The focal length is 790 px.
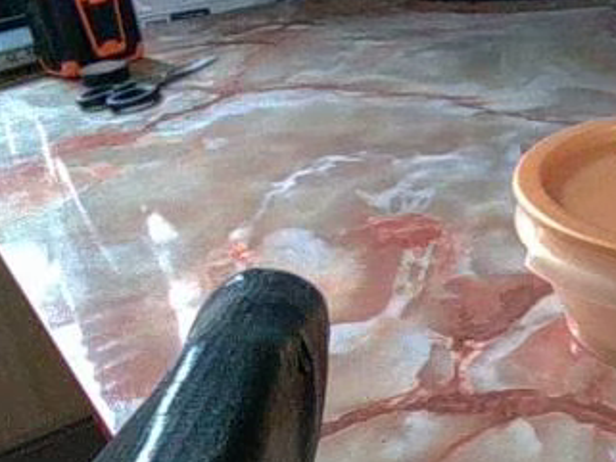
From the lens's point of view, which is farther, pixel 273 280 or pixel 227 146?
pixel 227 146

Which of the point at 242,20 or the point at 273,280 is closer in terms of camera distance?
the point at 273,280

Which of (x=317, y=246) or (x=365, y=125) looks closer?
(x=317, y=246)

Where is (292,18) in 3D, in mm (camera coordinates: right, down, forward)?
(-13, -213, 806)

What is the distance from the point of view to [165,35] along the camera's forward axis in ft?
2.621

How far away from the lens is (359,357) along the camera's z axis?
28.0 centimetres

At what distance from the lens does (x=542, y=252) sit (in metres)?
0.234

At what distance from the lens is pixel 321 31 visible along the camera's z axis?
74.2 cm

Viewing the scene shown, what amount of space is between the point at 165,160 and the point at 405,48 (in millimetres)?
251

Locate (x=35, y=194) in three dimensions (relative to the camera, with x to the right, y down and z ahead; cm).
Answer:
(-15.2, -2.0, 47.1)

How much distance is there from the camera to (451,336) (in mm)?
282

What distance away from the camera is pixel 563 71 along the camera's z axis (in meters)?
0.536

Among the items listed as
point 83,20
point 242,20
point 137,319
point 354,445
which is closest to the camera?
point 354,445

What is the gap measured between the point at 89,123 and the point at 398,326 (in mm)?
355

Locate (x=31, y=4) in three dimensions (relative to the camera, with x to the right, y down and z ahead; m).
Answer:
(-0.220, -0.183, 0.684)

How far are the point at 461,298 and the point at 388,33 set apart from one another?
1.479 feet

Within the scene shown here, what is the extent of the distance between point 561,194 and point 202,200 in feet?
0.716

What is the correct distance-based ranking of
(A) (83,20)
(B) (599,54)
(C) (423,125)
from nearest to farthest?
(C) (423,125), (B) (599,54), (A) (83,20)

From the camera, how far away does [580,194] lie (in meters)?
0.261

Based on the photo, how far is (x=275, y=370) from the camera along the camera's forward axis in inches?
3.14

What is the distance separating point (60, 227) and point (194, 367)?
0.363 metres

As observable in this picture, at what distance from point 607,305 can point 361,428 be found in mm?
87

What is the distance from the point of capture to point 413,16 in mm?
761
